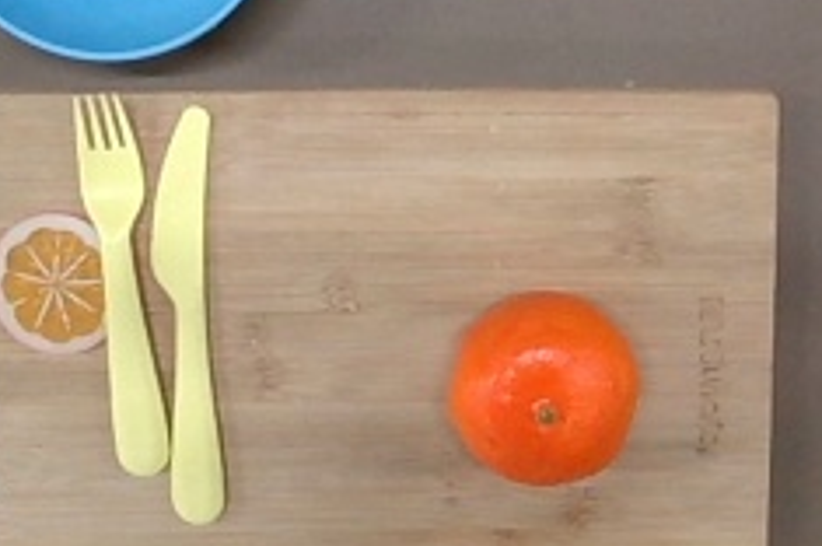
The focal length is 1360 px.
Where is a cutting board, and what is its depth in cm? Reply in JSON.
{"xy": [372, 215], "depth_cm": 55.3}
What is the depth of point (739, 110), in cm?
54.9
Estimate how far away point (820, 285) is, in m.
0.574
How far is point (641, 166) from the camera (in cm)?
55.1
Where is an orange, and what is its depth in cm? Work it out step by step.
Position in the image: (543, 383)
Endpoints: (521, 482), (567, 295)
Size in the image = √((567 - 521)² + (482 - 295)²) = 193 px
True size ≈ 7.3 cm
Depth = focal length × true size / size in the image = 1360 × 7.3 / 193 = 51.4 cm
